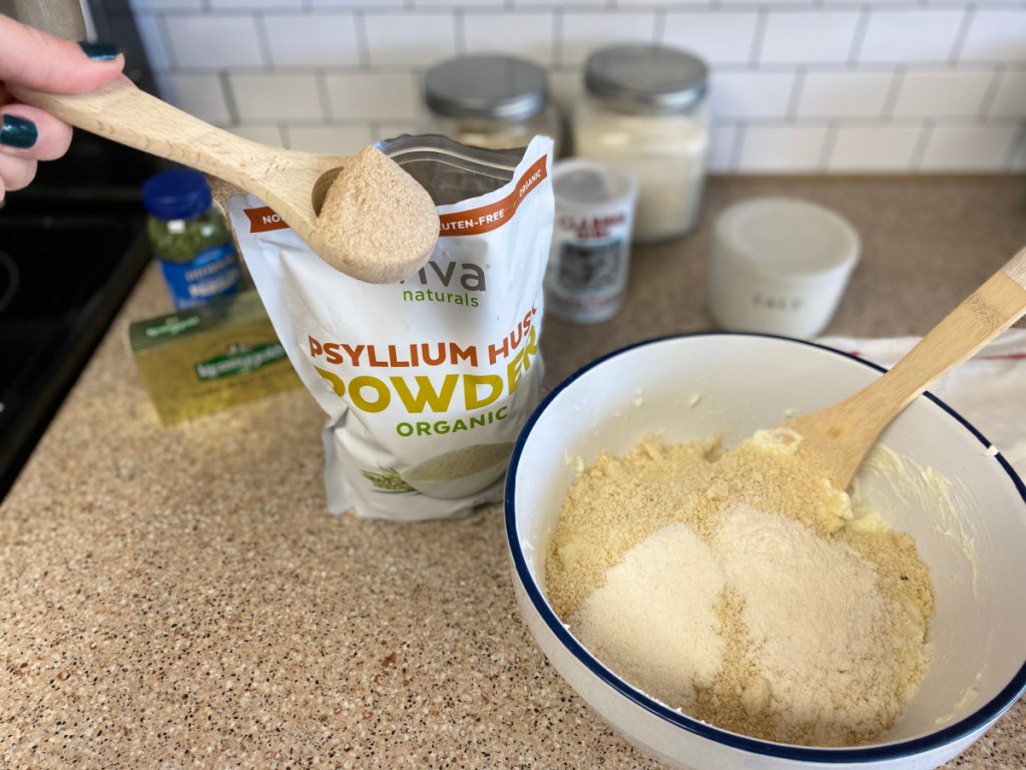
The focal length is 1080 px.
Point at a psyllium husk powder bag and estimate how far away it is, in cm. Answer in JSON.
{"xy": [421, 333], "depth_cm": 60.6}
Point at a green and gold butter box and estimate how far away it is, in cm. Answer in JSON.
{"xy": [210, 356], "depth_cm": 73.8}
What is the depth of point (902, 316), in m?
0.849
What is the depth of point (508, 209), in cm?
59.0
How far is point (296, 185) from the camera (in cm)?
55.8
